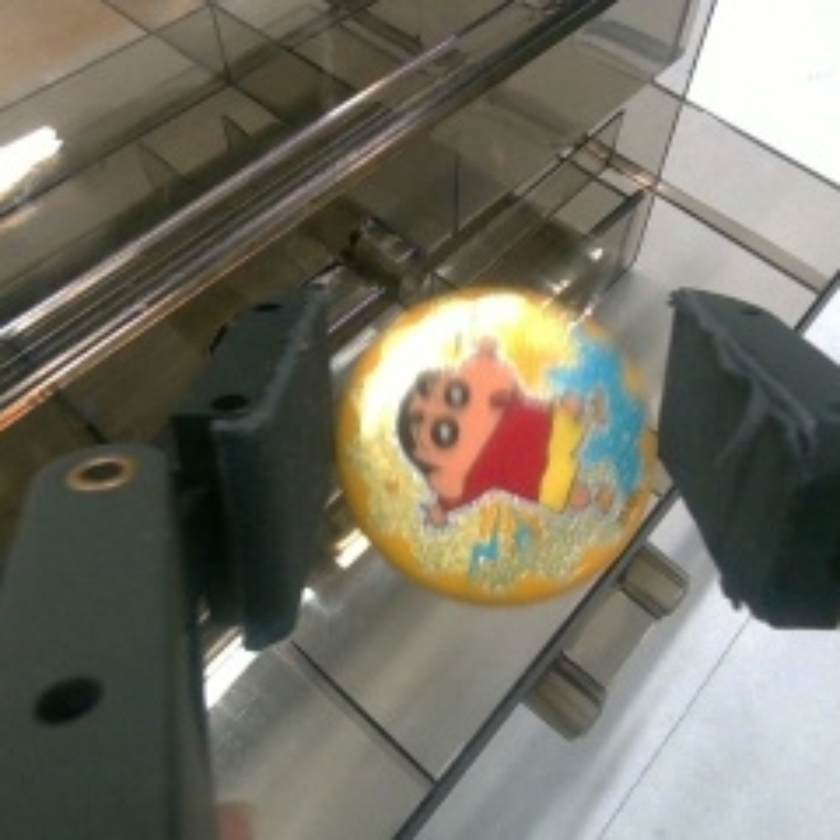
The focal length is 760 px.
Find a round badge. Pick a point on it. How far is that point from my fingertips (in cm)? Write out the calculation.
Where the fingertips would meet: pixel (481, 387), depth ≈ 10.8 cm
Round badge: pixel (495, 439), depth ≈ 9.3 cm
Ahead = object depth − fingertip depth = 9.3 − 10.8 = -1.5 cm
Right of the fingertips ≈ 0.1 cm
Down from the fingertips ≈ 0.7 cm
Total distance = √(ahead² + right² + down²) = √((-1.5)² + 0.1² + 0.7²) = 1.7 cm
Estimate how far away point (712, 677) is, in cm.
16.8
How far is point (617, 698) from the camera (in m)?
0.166
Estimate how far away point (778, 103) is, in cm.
28.0
